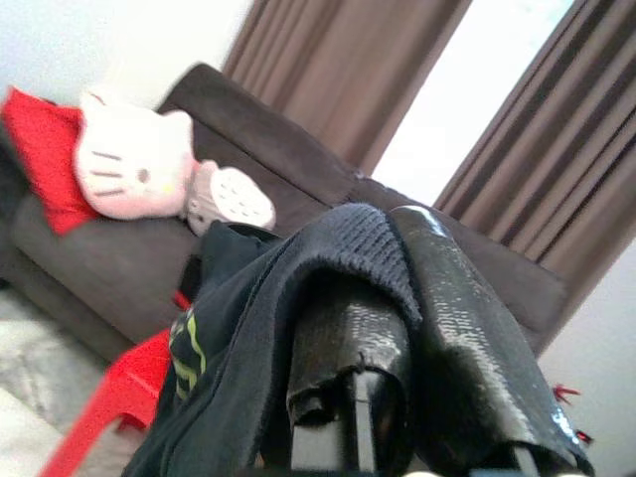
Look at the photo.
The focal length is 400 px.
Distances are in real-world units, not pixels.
Going straight from point <11, 110> to point <51, 182> covers 187 millimeters.
Of point <488, 147> and point <51, 182>, the shallower in depth is point <51, 182>.
From the lens, point <11, 110> is about 961 millimeters away.
Along the camera's viewing axis, point <79, 262> is 1024 millimeters out.
